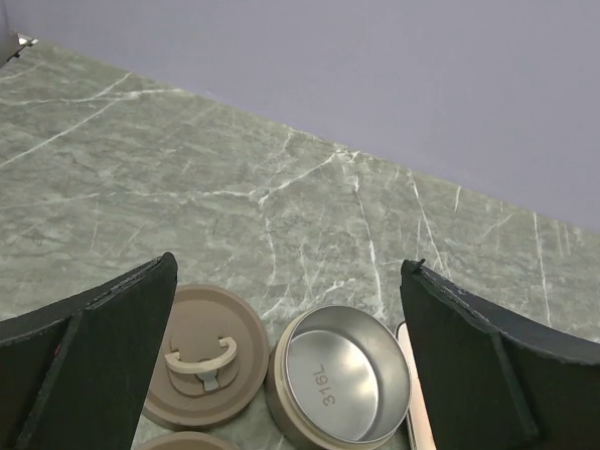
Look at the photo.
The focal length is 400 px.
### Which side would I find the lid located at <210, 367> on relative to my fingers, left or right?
Left

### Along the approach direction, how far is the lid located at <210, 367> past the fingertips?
0.7 in

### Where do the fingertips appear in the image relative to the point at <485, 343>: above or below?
Above

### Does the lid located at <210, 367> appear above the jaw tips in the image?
No

